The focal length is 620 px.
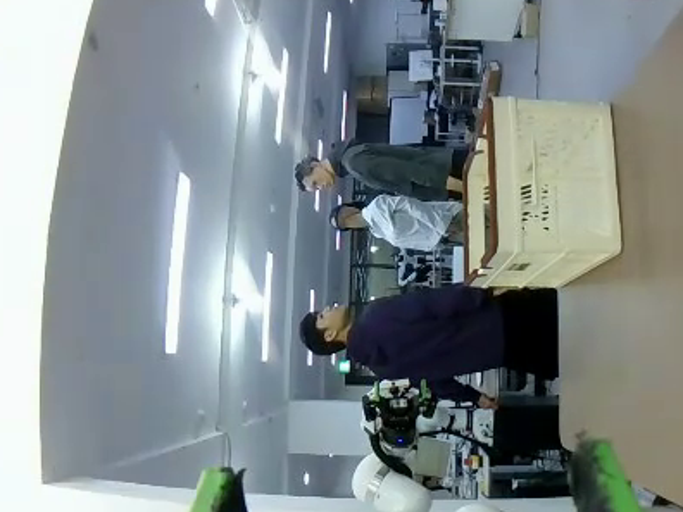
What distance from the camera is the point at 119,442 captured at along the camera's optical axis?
281.0 centimetres

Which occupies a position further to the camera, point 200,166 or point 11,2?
point 200,166

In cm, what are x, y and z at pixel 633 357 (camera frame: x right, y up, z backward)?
(41.7, -14.4, -81.2)

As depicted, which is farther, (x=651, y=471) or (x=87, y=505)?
(x=87, y=505)

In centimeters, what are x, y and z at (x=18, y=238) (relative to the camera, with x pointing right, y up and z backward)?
(-132.5, 8.5, -231.2)

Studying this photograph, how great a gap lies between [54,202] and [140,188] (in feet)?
2.552

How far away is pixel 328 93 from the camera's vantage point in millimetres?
5814

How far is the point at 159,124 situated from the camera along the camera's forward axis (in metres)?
3.331

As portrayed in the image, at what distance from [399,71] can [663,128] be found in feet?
17.582

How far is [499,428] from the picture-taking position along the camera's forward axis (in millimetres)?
3001

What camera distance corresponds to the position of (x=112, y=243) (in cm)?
288.0

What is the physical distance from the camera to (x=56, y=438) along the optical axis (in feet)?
7.553

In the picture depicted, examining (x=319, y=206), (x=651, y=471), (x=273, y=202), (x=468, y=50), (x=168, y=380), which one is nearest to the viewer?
(x=651, y=471)

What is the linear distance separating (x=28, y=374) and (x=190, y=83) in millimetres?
2161

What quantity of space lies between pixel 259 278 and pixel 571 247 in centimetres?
434.3

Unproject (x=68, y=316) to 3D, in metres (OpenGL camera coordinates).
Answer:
(-1.178, -0.242, -2.491)

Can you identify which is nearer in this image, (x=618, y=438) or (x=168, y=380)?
(x=618, y=438)

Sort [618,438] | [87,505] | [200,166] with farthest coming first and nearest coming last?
[200,166] > [87,505] > [618,438]

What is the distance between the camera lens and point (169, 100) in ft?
11.295

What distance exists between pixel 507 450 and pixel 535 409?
0.259m

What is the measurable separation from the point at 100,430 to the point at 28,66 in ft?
5.466

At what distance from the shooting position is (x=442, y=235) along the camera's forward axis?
3737 mm

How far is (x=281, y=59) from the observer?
210.27 inches
